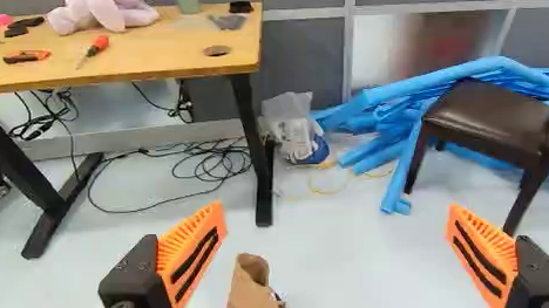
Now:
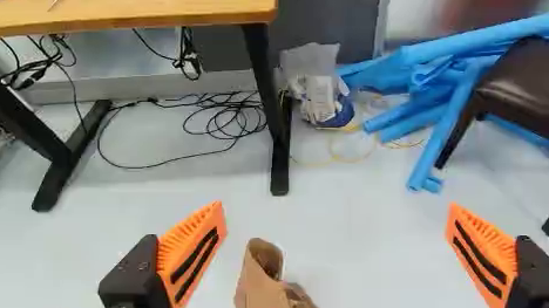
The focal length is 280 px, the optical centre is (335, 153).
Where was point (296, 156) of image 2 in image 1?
[278, 191]
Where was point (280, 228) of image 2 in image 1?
[266, 257]
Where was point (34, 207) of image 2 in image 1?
[24, 254]
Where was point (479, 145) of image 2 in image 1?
[440, 171]
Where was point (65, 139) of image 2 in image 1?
[58, 189]
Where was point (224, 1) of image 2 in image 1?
[216, 59]
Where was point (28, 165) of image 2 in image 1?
[18, 218]
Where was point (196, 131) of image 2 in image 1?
[184, 176]
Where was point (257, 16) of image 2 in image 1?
[244, 68]
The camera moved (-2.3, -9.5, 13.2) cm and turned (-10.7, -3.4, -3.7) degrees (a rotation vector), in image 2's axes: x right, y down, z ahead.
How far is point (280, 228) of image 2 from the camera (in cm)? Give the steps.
In image 1: (266, 257)
Lens distortion: small
Corrected for the turn = (266, 257) rotated by (10.7, 3.4, 3.7) degrees = (282, 196)
Disparity in y = 196 - 228 = -32 px
Pixels from centre = 196 - 153 = 43 px
Depth = (focal length * move down - pixels from centre * move ahead) / disparity = (280 * (-9.5) - 43 * 13.2) / (-32) = (-2660 - 567.6) / (-32) = -3227.6 / (-32) = 100.9 cm
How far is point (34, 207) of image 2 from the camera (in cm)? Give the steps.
In image 1: (24, 254)
Lens distortion: too large to triangulate
Depth by eye: about 100.2 cm
